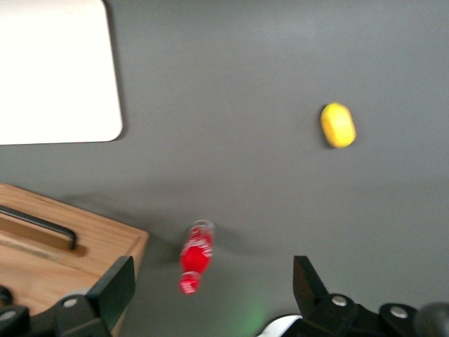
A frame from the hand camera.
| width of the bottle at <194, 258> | 55 mm |
